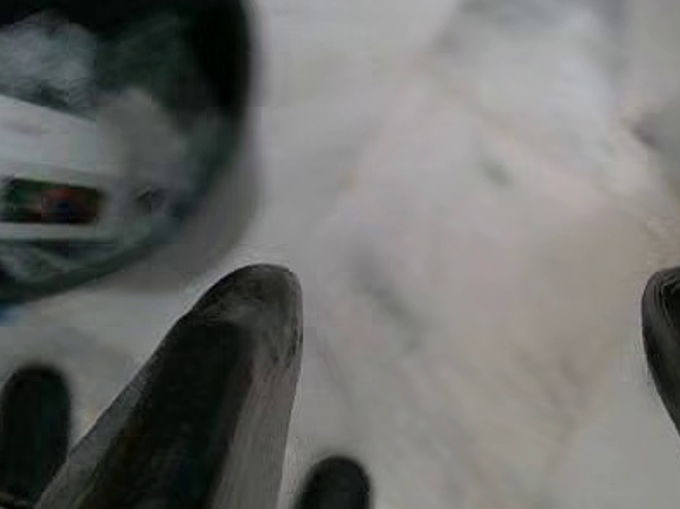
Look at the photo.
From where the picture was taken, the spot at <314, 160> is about 674 mm away.
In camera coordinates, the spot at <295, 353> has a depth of 98 mm.
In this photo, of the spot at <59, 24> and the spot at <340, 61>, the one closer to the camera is the spot at <59, 24>.
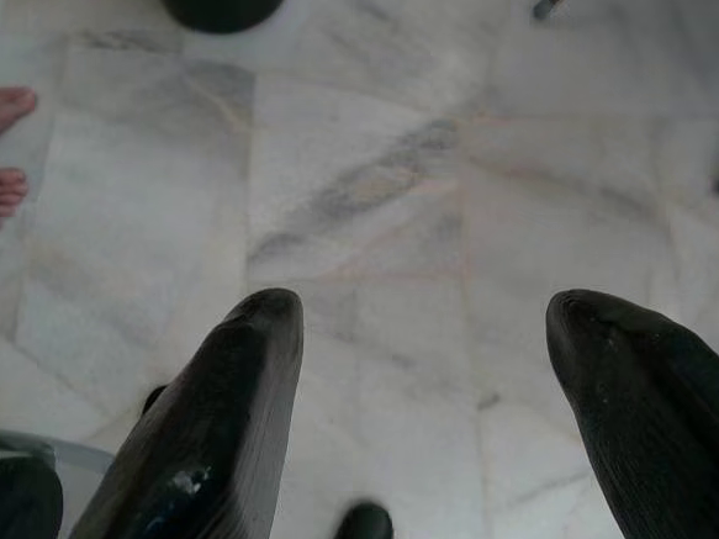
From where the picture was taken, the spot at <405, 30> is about 840 mm away.
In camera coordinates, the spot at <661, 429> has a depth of 65 mm.
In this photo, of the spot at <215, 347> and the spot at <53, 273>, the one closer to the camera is the spot at <215, 347>.
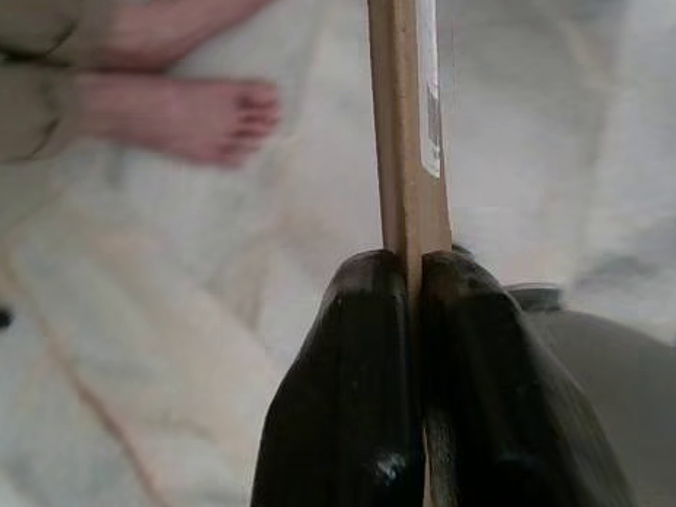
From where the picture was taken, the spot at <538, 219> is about 625 mm away.
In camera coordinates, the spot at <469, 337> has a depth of 68 mm.
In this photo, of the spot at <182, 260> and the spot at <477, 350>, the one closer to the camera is the spot at <477, 350>.
